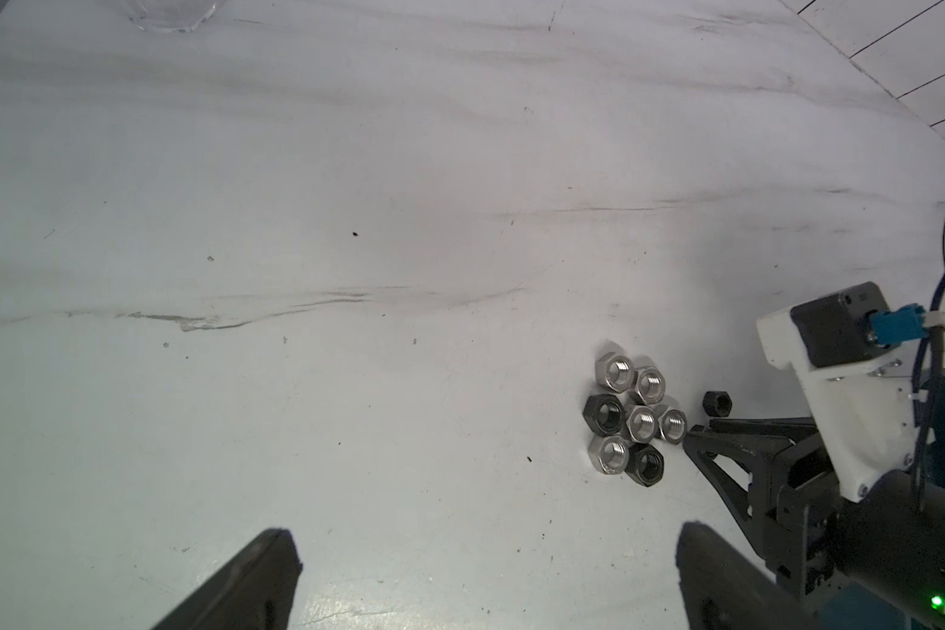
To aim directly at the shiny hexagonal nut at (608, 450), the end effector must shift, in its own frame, down.
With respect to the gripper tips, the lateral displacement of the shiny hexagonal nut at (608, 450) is 94 millimetres right.
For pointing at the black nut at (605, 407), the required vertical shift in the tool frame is down.
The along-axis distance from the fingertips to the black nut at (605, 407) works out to 159 millimetres.
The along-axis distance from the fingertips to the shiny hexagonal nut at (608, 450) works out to 144 millimetres.
